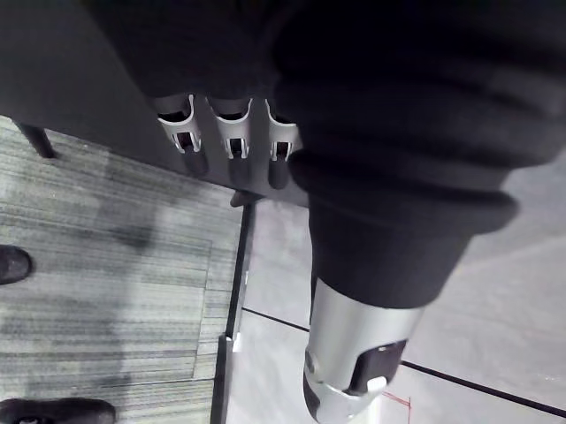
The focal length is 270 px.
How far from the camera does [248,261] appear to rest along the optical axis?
69.5 centimetres

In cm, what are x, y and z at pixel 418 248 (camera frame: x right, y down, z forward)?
(3.2, 0.7, 6.6)

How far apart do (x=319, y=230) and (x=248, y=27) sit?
0.052m

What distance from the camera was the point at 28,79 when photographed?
0.440ft

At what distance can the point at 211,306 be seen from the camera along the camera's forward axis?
656mm

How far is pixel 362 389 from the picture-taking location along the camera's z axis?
10.1 centimetres

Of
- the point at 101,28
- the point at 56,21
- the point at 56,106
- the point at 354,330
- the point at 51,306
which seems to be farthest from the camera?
the point at 51,306

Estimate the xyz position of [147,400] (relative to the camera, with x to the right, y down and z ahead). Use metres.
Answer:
(-0.306, 0.388, 0.576)

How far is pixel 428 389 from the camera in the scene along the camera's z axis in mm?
281

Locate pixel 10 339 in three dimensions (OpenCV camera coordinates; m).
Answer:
(-0.493, 0.210, 0.463)

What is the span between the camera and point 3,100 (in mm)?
146

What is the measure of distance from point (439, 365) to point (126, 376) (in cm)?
59.6

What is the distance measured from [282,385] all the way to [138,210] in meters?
0.465

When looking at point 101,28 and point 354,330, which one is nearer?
point 101,28

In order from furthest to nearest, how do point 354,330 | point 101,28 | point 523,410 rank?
point 523,410 → point 354,330 → point 101,28

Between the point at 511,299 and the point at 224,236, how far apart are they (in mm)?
588

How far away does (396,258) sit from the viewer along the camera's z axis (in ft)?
0.223

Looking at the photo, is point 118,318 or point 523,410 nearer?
point 523,410

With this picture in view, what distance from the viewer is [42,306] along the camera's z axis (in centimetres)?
49.1

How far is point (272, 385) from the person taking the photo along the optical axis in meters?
0.517

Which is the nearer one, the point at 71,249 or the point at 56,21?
the point at 56,21

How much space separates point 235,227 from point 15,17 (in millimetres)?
618

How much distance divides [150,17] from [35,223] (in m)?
0.616
